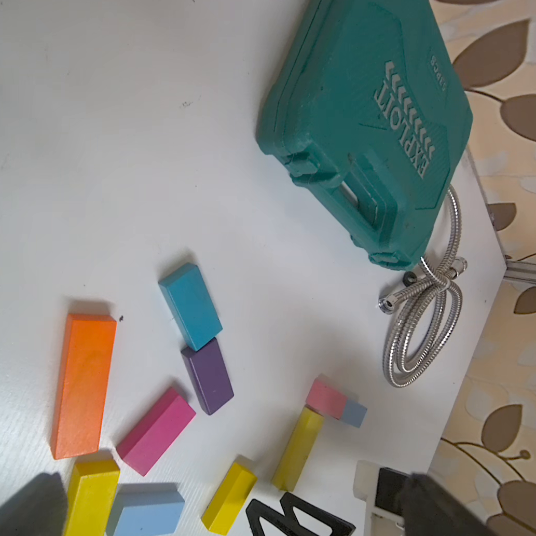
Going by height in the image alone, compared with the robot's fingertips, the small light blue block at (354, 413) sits higher.
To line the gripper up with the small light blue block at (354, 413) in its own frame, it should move 6.1 in to the right and 9.6 in down.
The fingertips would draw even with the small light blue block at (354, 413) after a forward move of 10.8 in.
